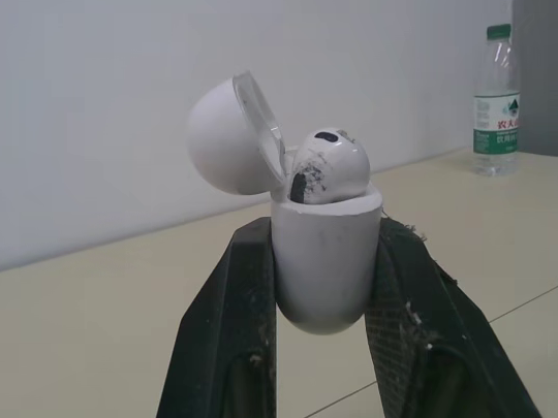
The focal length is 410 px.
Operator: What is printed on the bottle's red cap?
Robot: The bottle's cap is green, not red, and no printing can be made out on it.
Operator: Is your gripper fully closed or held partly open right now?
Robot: It is partly open, with its two dark fingers on either side of a white object.
Operator: Tell me whether the white earbud case @ (322, 263) is closer to the camera than the spot at pixel (84, 259). Return a boolean.
Robot: true
Operator: how far away is the spot at pixel (396, 278) from the camera in this shot
A rough figure will do.
Robot: 68 mm
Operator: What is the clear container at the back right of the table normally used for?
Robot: It is a bottle normally used for holding drinking water.
